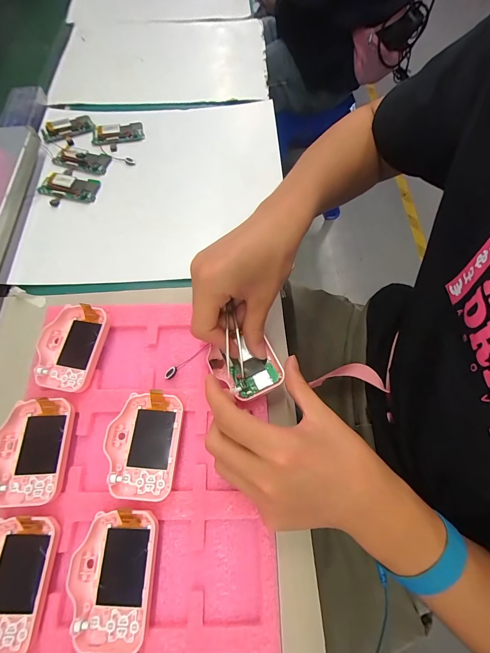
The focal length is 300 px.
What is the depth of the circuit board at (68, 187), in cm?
39.5
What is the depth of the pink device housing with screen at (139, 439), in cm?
26.2
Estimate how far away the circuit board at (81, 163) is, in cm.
41.3
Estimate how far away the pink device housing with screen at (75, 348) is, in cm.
29.6
